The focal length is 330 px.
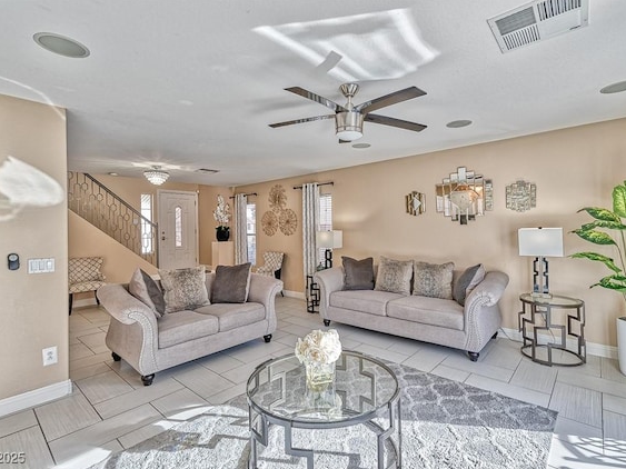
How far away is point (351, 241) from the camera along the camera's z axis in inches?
228

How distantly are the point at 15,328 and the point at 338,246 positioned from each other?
409 cm

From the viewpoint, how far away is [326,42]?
1.94 meters

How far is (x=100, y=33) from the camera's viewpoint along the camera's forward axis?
6.05ft

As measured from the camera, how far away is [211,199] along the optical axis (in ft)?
28.6

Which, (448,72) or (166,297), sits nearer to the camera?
(448,72)

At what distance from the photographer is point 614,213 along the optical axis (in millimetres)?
3134

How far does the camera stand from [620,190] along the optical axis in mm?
2971

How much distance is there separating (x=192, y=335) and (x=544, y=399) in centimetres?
322

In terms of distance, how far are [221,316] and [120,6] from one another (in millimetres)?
2865

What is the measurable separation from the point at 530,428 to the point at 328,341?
1.62 m

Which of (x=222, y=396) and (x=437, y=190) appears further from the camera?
(x=437, y=190)

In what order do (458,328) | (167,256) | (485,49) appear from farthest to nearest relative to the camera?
(167,256)
(458,328)
(485,49)

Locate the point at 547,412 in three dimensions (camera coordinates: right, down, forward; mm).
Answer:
(1794, 1364, 2466)

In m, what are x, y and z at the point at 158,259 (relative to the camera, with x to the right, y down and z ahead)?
(-3.63, 0.59, 7.71)

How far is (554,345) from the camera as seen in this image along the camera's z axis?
12.2 ft

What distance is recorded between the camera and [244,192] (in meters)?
7.84

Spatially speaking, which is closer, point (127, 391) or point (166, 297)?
point (127, 391)

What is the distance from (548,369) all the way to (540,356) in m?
0.35

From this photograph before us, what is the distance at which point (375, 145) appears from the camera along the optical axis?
14.4 feet

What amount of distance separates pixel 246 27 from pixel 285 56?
36cm

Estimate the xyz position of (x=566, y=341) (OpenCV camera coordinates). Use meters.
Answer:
(2.95, 1.25, 3.75)

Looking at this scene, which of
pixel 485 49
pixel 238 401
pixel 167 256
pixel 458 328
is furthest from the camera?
pixel 167 256
